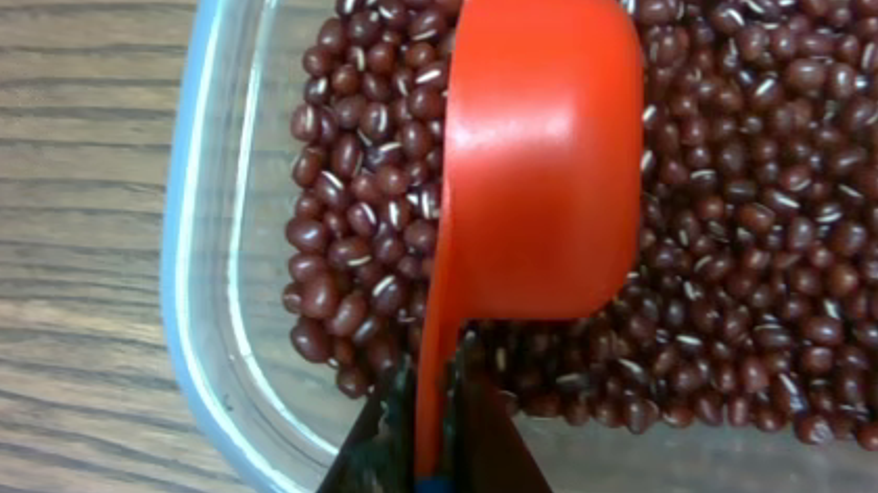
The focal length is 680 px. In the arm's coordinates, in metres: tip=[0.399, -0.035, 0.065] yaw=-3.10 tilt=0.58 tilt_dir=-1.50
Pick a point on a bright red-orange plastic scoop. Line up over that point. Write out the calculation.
Bright red-orange plastic scoop: pixel (542, 151)
Spot straight below the gripper: (457, 342)
Offset right in the picture ≈ 0.013 m
Offset up in the picture ≈ 0.035 m
Picture right, in the arm's axes = (cos(yaw), sin(yaw)) = (cos(-3.10), sin(-3.10)) = (-0.999, -0.042)
Picture up, in the arm's axes = (-sin(yaw), cos(yaw)) = (0.042, -0.999)
Move = offset right · picture right + offset up · picture up = 0.013 · (-0.999, -0.042) + 0.035 · (0.042, -0.999) = (-0.012, -0.036) m
Target = tip + move = (0.399, -0.035) + (-0.012, -0.036) = (0.387, -0.071) m
Length of the move = √((-0.012)² + (-0.036)²) = 0.038 m
Lined up already (within 0.02 m)? 0.038 ≥ 0.02, so no
